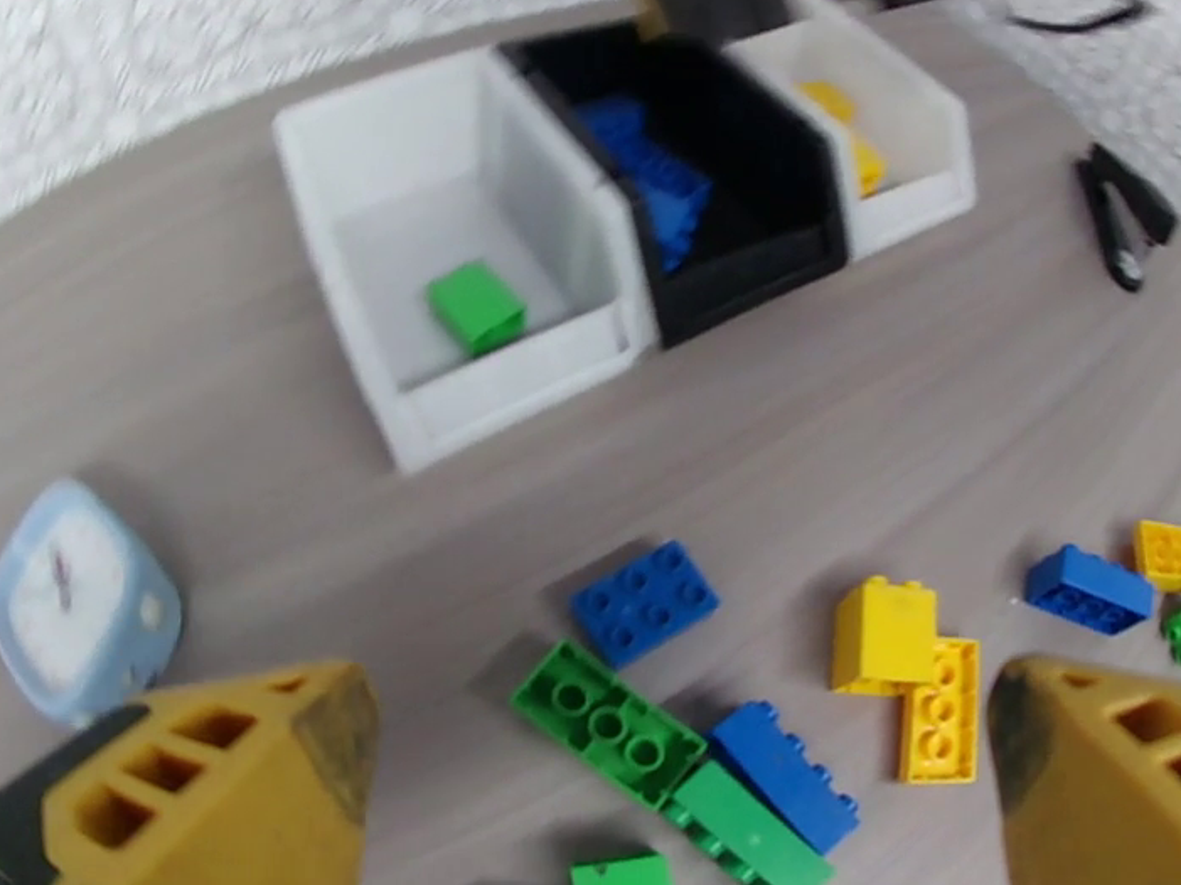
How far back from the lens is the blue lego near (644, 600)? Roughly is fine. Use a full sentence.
The blue lego near (644, 600) appears at a camera distance of 25 centimetres.

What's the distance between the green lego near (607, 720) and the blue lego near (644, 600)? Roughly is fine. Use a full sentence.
The green lego near (607, 720) and the blue lego near (644, 600) are 5 centimetres apart.

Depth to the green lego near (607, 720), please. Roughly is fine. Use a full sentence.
In camera coordinates, the green lego near (607, 720) has a depth of 23 centimetres.

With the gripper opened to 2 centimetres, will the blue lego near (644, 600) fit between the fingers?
no

